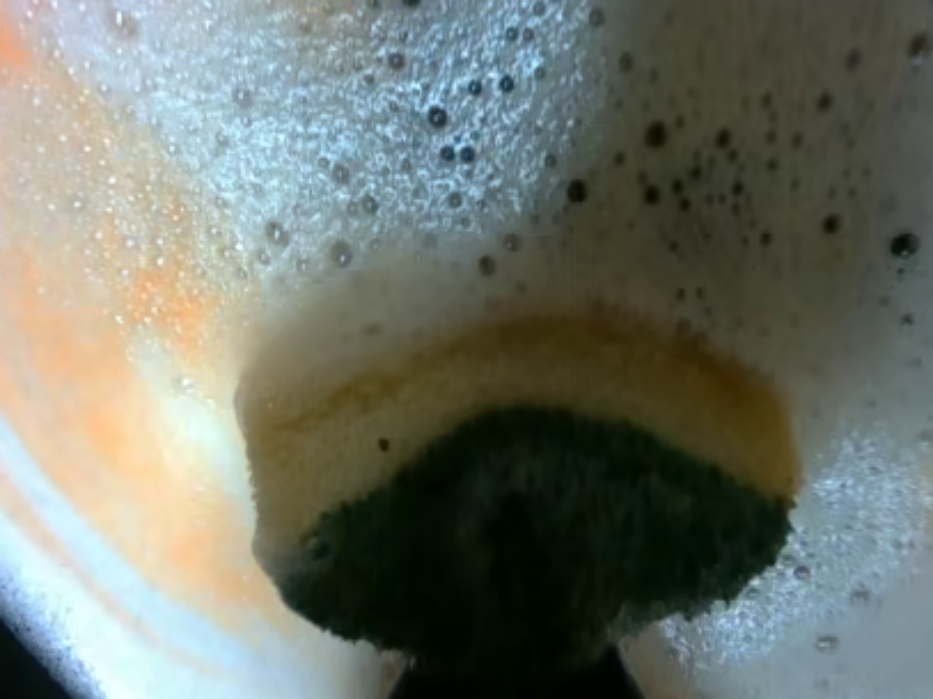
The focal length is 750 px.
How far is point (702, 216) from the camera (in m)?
0.070
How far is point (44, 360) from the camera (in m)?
0.086
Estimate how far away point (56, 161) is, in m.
0.075
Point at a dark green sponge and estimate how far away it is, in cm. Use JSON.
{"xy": [551, 532], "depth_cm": 7.7}
